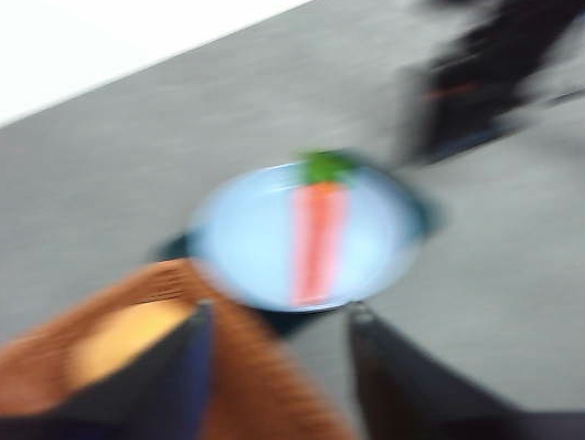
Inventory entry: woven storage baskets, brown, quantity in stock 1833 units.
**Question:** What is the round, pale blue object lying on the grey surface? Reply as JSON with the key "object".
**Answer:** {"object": "plate"}

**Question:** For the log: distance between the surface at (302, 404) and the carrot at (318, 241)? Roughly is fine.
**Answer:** about 0.20 m

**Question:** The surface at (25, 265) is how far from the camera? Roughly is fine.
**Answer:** about 0.51 m

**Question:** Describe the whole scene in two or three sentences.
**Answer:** A blurry view shows a grey surface with a light blue plate holding an orange-red item with a green top. A brown basket with something yellowish inside sits at the lower left, and dark gripper fingers reach in from the bottom edge. Another dark object is at the upper right, and the upper left corner is bright white.

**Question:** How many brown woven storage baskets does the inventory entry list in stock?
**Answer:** 1833 units

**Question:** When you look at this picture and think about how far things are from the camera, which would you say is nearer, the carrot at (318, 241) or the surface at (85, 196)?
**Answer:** the carrot at (318, 241)

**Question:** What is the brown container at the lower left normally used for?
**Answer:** Holding or carrying items

